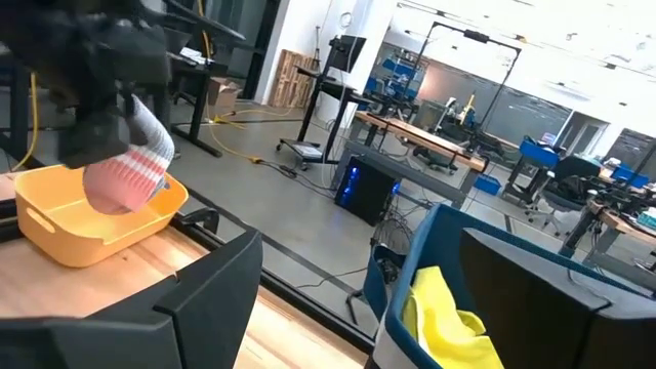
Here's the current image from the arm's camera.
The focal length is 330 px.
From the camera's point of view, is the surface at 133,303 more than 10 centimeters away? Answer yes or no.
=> No
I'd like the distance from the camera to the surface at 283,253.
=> From the viewpoint of this photo, the surface at 283,253 is 214.0 centimeters away.
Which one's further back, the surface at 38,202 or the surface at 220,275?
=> Of the surface at 38,202 and the surface at 220,275, the camera is farther from the surface at 38,202.
